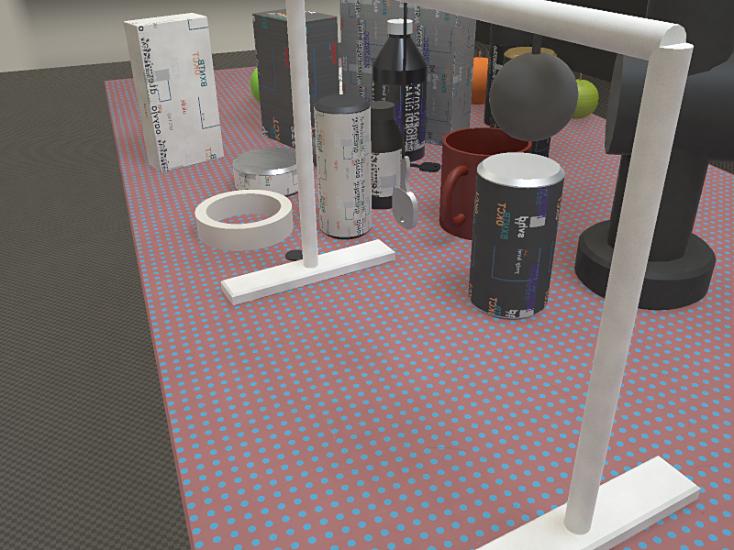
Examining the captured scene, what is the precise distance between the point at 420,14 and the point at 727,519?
2.245ft

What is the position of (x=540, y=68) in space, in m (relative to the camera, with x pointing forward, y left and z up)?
(0.300, -0.075, 0.090)

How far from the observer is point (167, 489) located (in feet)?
4.648

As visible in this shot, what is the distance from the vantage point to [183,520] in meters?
1.349

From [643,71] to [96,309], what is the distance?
1.831m

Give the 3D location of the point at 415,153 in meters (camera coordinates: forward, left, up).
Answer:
(0.881, -0.061, 0.155)

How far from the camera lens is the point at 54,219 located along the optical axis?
257.5 centimetres

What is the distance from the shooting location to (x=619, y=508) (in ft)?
1.242

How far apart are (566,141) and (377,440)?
636 millimetres

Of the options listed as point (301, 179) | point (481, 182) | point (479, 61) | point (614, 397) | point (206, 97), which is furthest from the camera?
point (479, 61)

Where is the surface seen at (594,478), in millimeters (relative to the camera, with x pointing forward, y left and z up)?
(343, -113, -101)

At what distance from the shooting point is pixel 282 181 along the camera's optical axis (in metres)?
0.773

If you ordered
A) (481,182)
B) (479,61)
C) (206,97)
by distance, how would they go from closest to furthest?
(481,182), (206,97), (479,61)

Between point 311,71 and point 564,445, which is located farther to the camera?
point 311,71

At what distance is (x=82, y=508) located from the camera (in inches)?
54.24

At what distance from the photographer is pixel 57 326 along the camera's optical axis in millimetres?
1947

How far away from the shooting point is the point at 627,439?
44.2 cm

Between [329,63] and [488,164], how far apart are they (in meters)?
0.433

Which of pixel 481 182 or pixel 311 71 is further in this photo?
pixel 311 71

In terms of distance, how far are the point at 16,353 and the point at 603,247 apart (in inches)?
66.90

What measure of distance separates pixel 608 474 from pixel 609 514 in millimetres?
45

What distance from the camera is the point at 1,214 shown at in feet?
8.609
